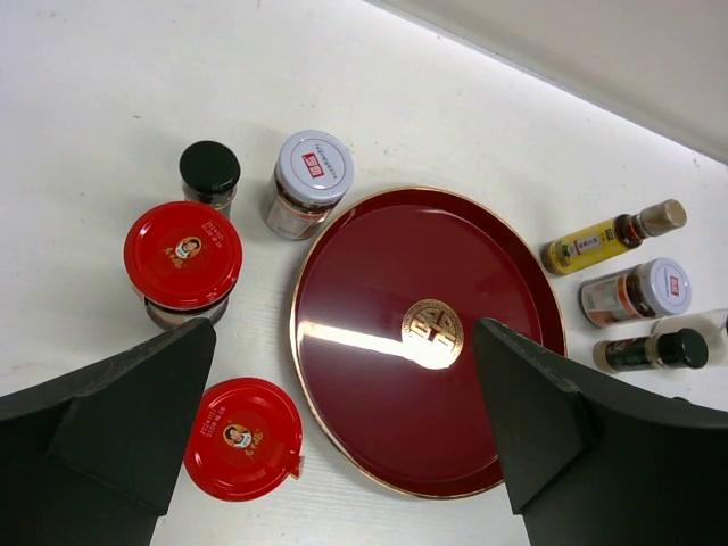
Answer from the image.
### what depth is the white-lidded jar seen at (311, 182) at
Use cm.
I'd say 34.4 centimeters.

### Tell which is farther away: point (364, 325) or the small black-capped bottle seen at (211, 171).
It's point (364, 325).

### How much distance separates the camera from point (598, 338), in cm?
About 53.1 centimeters from the camera.

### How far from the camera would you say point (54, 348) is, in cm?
Point (54, 348) sits about 33.8 centimeters away.

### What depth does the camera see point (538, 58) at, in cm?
Estimated at 61.2 centimeters.

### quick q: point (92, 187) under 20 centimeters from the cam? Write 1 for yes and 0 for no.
0

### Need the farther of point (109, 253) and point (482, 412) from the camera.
Point (482, 412) is the farther one.

